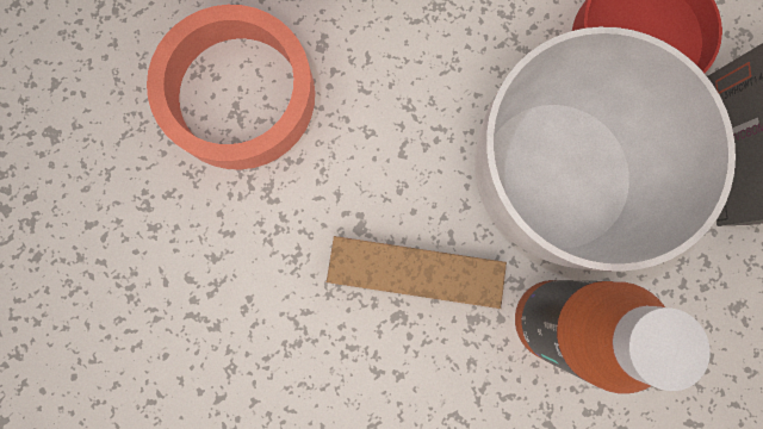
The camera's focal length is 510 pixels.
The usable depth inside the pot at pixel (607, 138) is 7.4 centimetres.
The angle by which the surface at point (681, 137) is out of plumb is 6°.
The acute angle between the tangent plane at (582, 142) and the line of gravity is 90°.
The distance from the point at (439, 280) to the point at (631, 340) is 12.0 centimetres.
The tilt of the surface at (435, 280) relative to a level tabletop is 0°.
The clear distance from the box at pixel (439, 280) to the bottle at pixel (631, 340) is 1.3 centimetres.
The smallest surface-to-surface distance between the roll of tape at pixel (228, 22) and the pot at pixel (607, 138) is 10.1 centimetres.
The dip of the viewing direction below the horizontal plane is 83°.
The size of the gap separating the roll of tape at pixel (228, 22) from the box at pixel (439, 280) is 6.2 centimetres.
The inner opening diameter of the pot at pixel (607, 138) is 11.2 centimetres.
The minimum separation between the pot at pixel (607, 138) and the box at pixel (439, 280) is 1.1 centimetres.
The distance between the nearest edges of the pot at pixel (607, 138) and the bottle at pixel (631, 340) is 0.5 centimetres.
